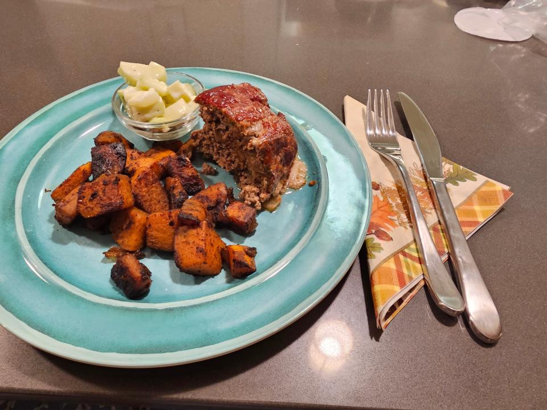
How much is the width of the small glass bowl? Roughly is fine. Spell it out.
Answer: six centimetres
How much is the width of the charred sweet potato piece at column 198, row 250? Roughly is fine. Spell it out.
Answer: three centimetres
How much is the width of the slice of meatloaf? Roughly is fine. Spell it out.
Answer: six centimetres
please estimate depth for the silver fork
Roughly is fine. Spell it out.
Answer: thirty-three centimetres
